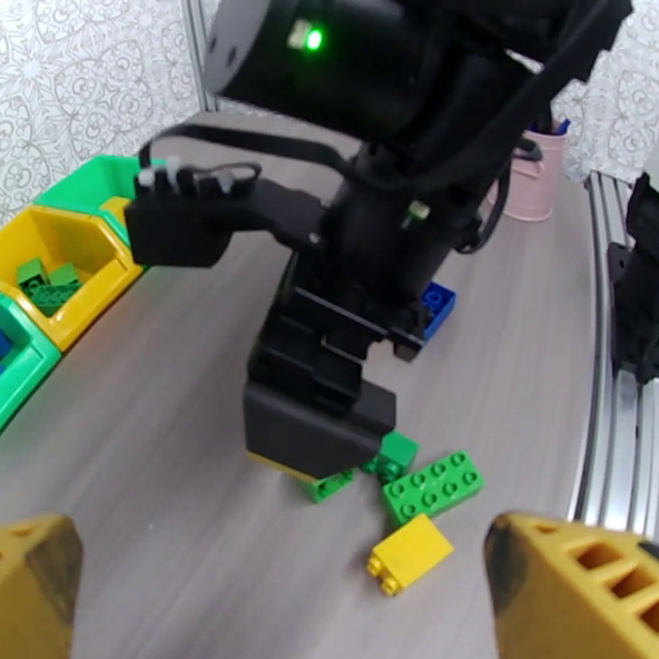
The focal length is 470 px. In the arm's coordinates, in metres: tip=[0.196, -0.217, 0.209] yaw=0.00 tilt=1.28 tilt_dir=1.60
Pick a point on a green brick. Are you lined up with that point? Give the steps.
Green brick: at (451, 480)
Going straight down, the gripper lands at: (313, 641)
Gap right in the image ≈ 0.096 m
Gap up in the image ≈ 0.094 m
Image right, in the arm's axes = (cos(yaw), sin(yaw)) = (cos(0.00), sin(0.00)) = (1.000, 0.000)
Image up, in the arm's axes = (-sin(yaw), cos(yaw)) = (0.000, 1.000)
Move = gap right × image right + gap up × image up = 0.096 × (1.000, 0.000) + 0.094 × (0.000, 1.000) = (0.096, 0.094) m
Target = tip + move = (0.196, -0.217) + (0.096, 0.094) = (0.292, -0.123) m
Distance to move = √(0.096² + 0.094²) = 0.134 m
Lined up (within 0.02 m)? 0.134 ≥ 0.02, so no
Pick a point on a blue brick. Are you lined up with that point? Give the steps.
Blue brick: at (441, 308)
Going straight down, the gripper lands at: (313, 641)
Gap right in the image ≈ 0.129 m
Gap up in the image ≈ 0.256 m
Image right, in the arm's axes = (cos(yaw), sin(yaw)) = (cos(0.00), sin(0.00)) = (1.000, 0.000)
Image up, in the arm's axes = (-sin(yaw), cos(yaw)) = (0.000, 1.000)
Move = gap right × image right + gap up × image up = 0.129 × (1.000, 0.000) + 0.256 × (0.000, 1.000) = (0.129, 0.256) m
Target = tip + move = (0.196, -0.217) + (0.129, 0.256) = (0.325, 0.039) m
Distance to move = √(0.129² + 0.256²) = 0.287 m
Lined up (within 0.02 m)? 0.287 ≥ 0.02, so no
